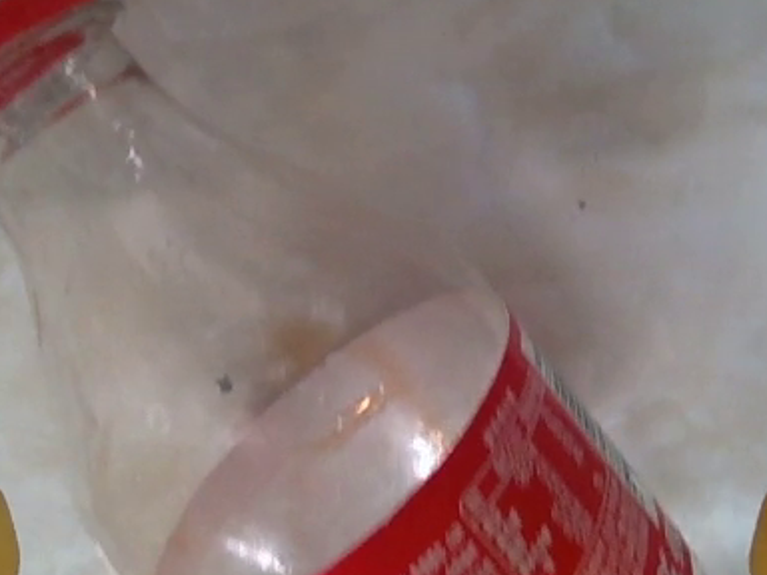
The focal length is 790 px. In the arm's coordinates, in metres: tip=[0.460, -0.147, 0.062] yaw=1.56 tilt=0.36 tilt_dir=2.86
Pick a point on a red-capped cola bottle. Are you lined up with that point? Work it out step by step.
Red-capped cola bottle: pixel (342, 402)
Going straight down, the gripper lands at: (387, 526)
Gap right in the picture: about -0.005 m
Gap up in the picture: about 0.016 m
Picture right, in the arm's axes = (cos(yaw), sin(yaw)) = (cos(1.56), sin(1.56)) = (0.011, 1.000)
Picture up, in the arm's axes = (-sin(yaw), cos(yaw)) = (-1.000, 0.011)
Move = gap right * picture right + gap up * picture up = -0.005 * (0.011, 1.000) + 0.016 * (-1.000, 0.011) = (-0.016, -0.005) m
Target = tip + move = (0.460, -0.147) + (-0.016, -0.005) = (0.444, -0.152) m
Distance to move = sqrt((-0.016)^2 + (-0.005)^2) = 0.017 m
Lined up (within 0.02 m)? 0.017 < 0.02, so yes
